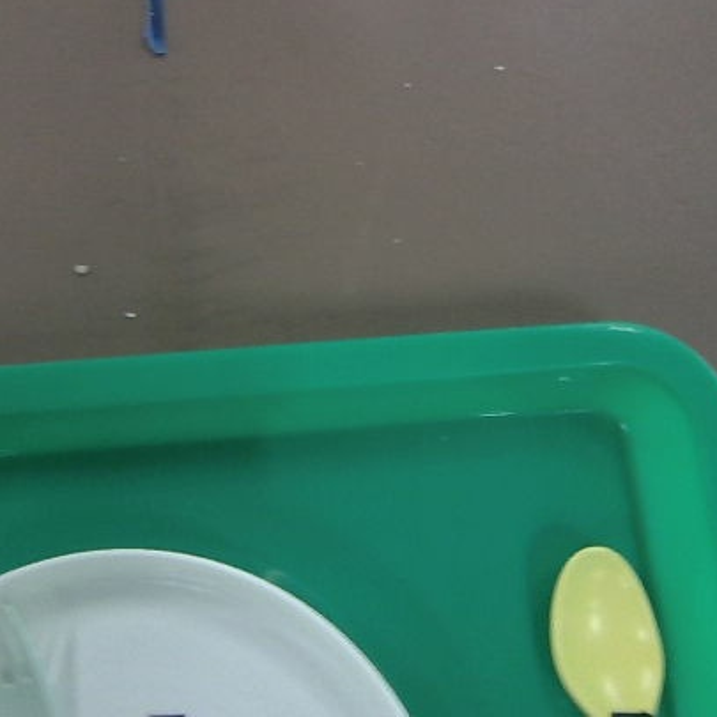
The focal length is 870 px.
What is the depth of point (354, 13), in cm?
32.5
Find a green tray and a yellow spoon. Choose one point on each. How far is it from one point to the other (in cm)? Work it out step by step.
Green tray: at (411, 482), depth ≈ 28.3 cm
Yellow spoon: at (608, 654), depth ≈ 26.8 cm
Difference across the image ≈ 7.9 cm
Depth difference = 28.3 - 26.8 = 1.5 cm
Total distance = √(difference across the image² + depth difference²) = √(7.9² + 1.5²) = 8.0 cm
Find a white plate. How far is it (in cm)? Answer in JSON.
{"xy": [144, 632], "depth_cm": 26.4}
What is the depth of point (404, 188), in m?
0.311
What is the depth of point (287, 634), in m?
0.258
